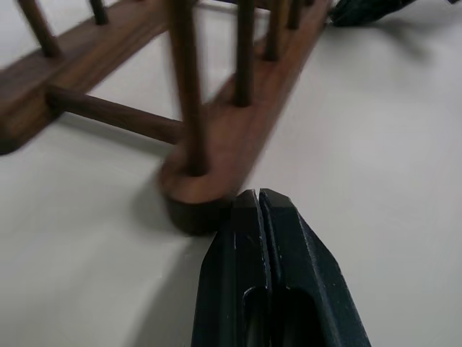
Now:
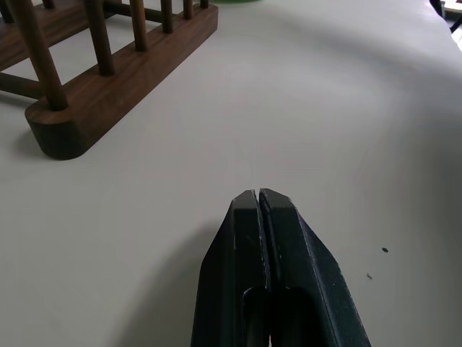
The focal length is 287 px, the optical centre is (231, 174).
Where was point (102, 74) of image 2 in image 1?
moved
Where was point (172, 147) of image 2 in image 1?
hidden
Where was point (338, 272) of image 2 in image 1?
on the gripper
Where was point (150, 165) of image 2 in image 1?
hidden
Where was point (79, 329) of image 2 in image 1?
out of view
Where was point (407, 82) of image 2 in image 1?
out of view
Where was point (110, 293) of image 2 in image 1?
out of view
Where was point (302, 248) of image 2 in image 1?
on the gripper
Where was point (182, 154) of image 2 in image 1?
hidden
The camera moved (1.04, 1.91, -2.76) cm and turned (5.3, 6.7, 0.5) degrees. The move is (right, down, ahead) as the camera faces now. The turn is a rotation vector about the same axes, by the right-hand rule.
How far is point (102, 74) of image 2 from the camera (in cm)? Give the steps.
Match in image 1: it moved, so can't triangulate
Depth by eye ~ 16.2 cm
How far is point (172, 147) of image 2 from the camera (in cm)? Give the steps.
Match in image 1: hidden, so can't triangulate
Depth by eye ~ 15.0 cm
